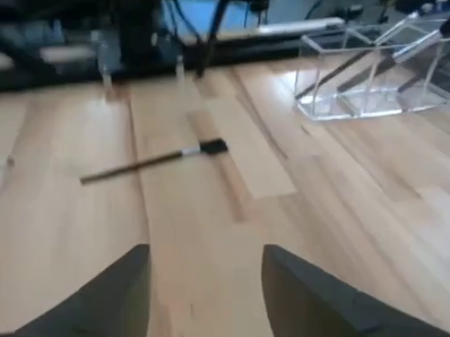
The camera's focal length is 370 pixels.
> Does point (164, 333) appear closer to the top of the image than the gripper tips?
no
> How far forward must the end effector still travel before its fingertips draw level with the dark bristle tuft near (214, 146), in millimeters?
287 mm
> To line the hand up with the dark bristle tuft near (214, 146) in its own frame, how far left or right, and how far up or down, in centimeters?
3.1 cm to the right, then 3.0 cm down
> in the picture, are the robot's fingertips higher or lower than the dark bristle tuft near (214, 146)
lower
